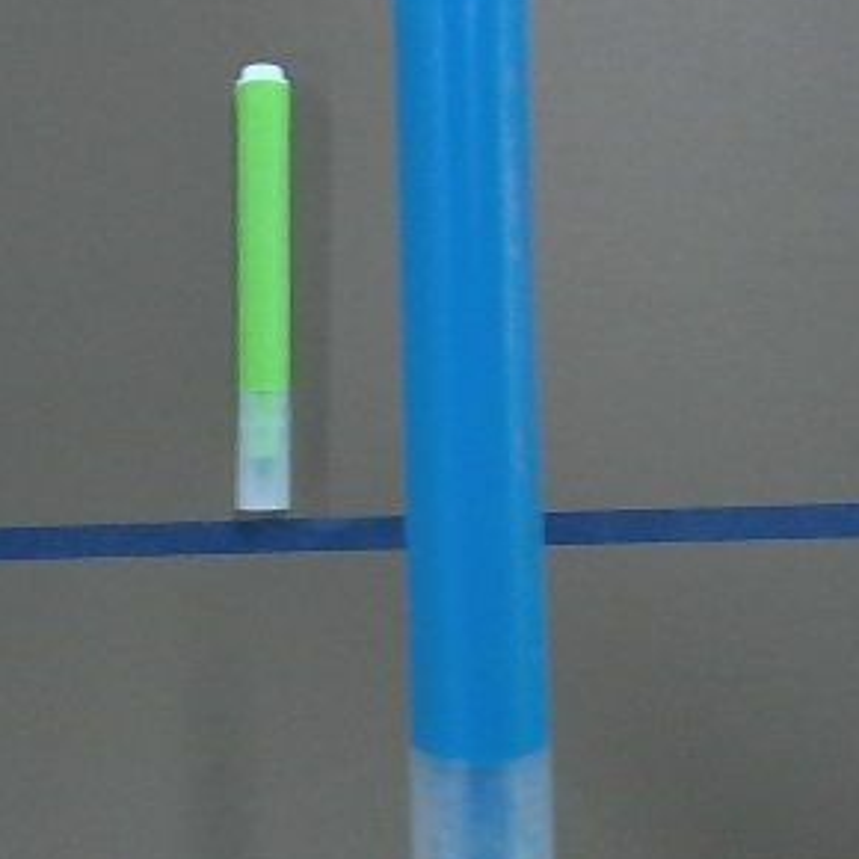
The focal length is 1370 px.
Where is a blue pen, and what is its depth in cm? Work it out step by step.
Position in the image: (463, 22)
Endpoints: (406, 458), (536, 455)
Span in pixels = √((536 - 406)² + (458 - 455)²) = 130 px
True span ≈ 1.4 cm
Distance = focal length × true span / span in pixels = 1370 × 1.4 / 130 = 14.8 cm
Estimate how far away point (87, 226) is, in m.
0.412
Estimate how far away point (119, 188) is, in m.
0.411
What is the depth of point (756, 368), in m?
0.393
